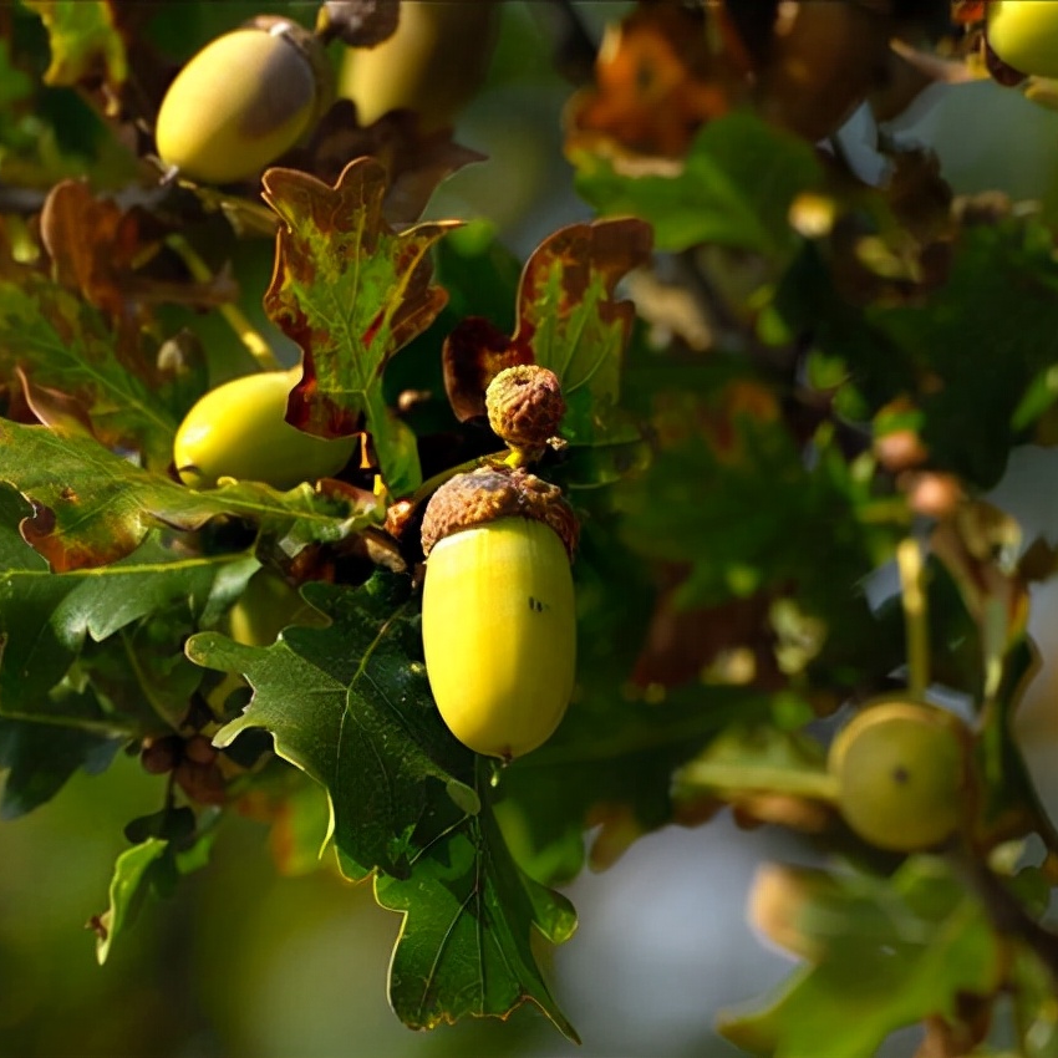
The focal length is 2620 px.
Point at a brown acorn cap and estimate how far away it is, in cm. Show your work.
Position in the image: (497, 504)
Opposite edges: (427, 505), (569, 504)
Apparent span = √((569 - 427)² + (505 - 504)²) = 142 px
Actual span ≈ 1.4 cm
Distance from the camera = focal length × actual span / apparent span = 2620 × 1.4 / 142 = 25.8 cm
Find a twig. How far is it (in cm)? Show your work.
Position in the image: (225, 306)
Opposite edges: (172, 234), (275, 370)
Apparent span = √((275 - 172)² + (370 - 234)²) = 171 px
Actual span ≈ 2.0 cm
Distance from the camera = focal length × actual span / apparent span = 2620 × 2.0 / 171 = 30.6 cm
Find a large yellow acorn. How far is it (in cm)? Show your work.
Position in the image: (498, 608)
Opposite edges: (498, 467), (504, 757)
Apparent span = √((504 - 498)² + (757 - 467)²) = 290 px
Actual span ≈ 2.7 cm
Distance from the camera = focal length × actual span / apparent span = 2620 × 2.7 / 290 = 24.4 cm
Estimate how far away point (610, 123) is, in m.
0.372
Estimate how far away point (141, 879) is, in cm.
28.0
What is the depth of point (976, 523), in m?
0.347
